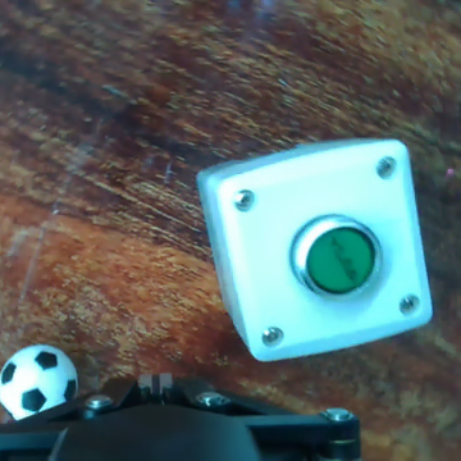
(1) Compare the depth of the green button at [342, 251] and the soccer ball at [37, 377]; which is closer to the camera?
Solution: The green button.
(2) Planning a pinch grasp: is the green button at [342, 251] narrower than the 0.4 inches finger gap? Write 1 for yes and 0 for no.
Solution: 0
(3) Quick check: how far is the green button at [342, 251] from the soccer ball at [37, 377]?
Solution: Around 142 millimeters.
